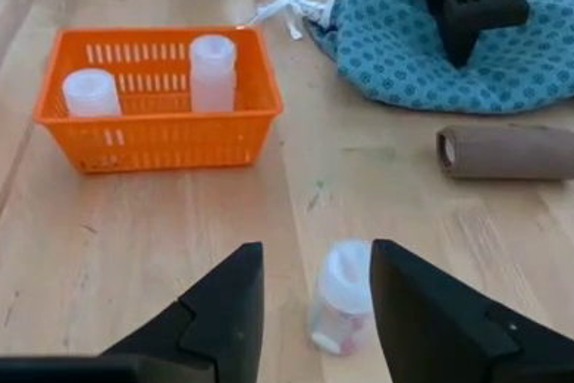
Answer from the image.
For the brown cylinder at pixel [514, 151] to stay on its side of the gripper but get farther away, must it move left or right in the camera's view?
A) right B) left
A
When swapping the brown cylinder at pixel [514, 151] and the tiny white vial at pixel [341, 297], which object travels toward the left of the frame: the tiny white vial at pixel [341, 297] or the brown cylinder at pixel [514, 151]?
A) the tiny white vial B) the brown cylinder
B
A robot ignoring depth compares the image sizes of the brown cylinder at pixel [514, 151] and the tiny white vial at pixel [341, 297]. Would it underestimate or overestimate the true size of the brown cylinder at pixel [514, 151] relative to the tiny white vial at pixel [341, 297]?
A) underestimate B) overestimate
A
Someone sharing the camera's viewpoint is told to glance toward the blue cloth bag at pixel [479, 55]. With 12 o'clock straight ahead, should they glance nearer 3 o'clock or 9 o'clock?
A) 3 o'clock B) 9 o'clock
A
